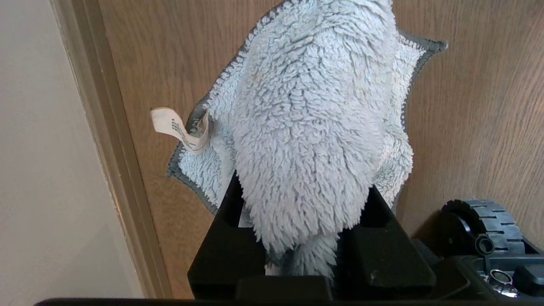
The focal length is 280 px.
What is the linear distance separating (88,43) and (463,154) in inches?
24.71

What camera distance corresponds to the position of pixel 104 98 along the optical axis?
1.358 ft

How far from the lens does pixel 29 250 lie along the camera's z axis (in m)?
0.30

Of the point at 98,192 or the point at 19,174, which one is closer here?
the point at 19,174

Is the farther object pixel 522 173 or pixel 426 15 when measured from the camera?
pixel 522 173

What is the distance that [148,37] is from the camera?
1.373 feet

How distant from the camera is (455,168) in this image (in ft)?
1.66

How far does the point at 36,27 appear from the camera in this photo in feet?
1.03

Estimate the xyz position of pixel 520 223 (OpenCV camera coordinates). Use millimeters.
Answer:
(498, 132, 550)

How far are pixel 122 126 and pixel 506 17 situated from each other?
613 mm

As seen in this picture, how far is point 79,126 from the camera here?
0.38 meters

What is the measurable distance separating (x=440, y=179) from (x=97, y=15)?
0.63 meters

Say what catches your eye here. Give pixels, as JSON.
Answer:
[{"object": "cloth", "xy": [314, 127]}]

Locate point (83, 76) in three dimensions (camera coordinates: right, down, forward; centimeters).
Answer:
(-25.8, -11.1, 37.9)

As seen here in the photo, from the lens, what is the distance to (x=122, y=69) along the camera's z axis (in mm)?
437

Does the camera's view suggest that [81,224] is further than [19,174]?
Yes

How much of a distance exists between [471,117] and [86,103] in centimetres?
60.7

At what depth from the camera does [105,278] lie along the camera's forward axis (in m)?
0.44
